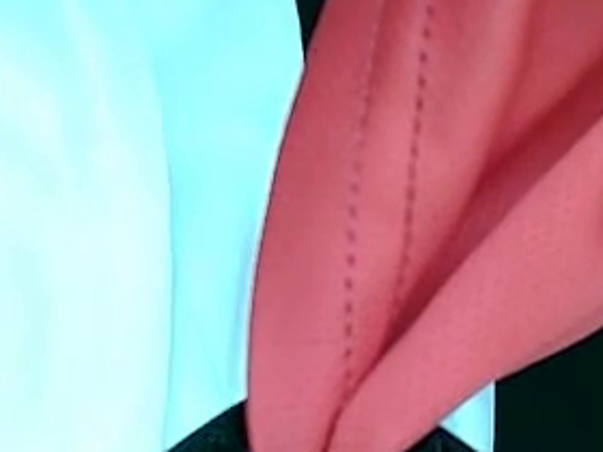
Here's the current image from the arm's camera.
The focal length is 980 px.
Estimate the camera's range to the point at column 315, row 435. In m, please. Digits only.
0.119
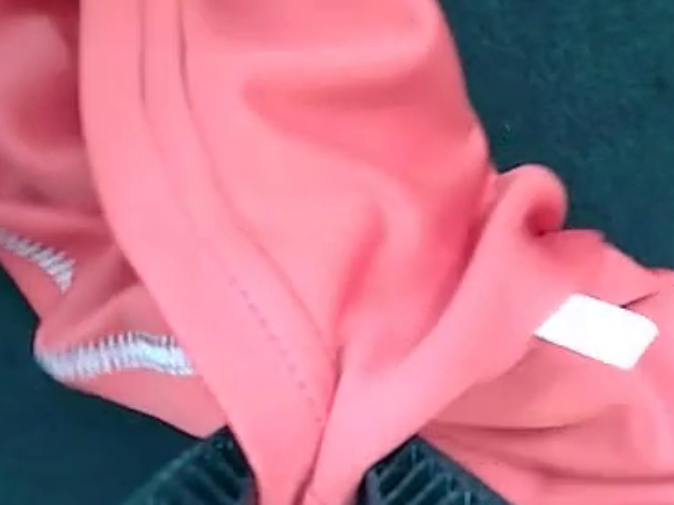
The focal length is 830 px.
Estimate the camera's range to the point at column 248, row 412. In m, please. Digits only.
0.119
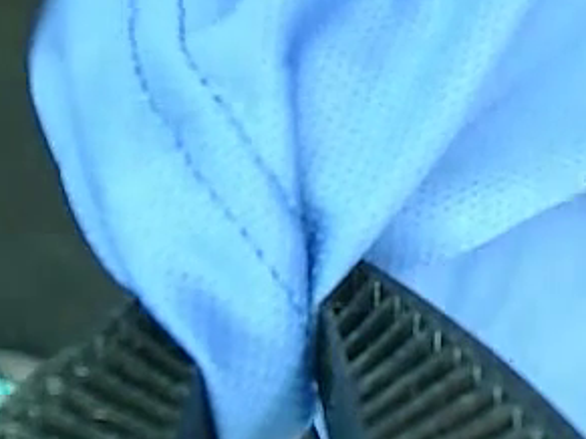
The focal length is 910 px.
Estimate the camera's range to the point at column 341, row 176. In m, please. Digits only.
0.119
